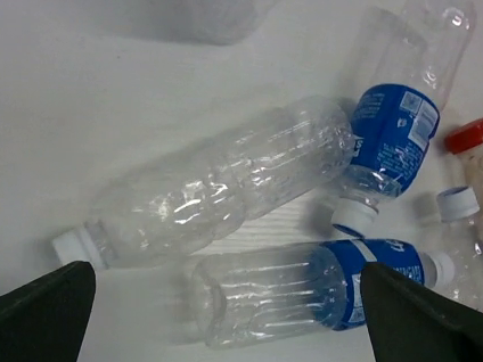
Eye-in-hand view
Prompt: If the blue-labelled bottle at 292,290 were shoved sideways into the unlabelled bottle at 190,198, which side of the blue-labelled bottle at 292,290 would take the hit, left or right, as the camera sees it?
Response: left

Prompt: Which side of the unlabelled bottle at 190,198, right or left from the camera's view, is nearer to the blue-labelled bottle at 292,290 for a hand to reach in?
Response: right

